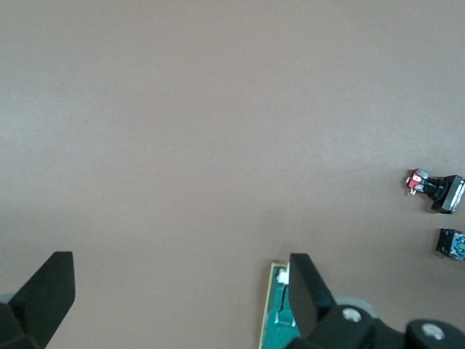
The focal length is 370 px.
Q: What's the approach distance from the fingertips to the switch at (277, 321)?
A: Approx. 27.4cm.
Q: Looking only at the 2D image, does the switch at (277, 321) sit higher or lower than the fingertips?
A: The switch at (277, 321) is lower in the 2D image.
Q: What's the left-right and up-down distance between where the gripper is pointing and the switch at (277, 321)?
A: Slide 10.1cm right and 19.4cm down.
